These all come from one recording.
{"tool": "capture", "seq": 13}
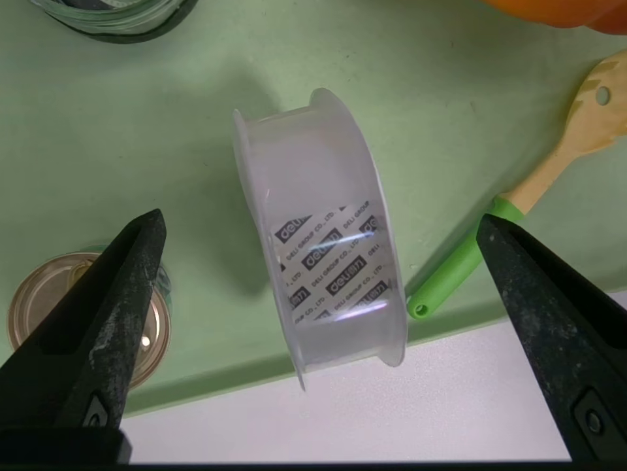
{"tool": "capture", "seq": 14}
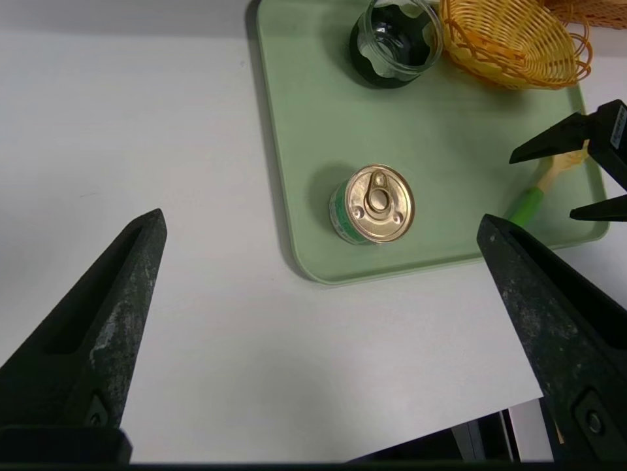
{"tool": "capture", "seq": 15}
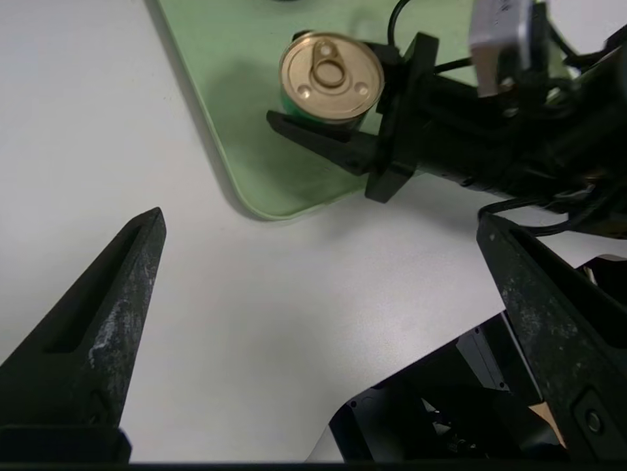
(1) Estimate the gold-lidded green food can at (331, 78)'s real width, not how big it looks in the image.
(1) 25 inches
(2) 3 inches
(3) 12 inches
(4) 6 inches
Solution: (2)
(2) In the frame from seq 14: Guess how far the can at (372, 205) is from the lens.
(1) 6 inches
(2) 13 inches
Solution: (2)
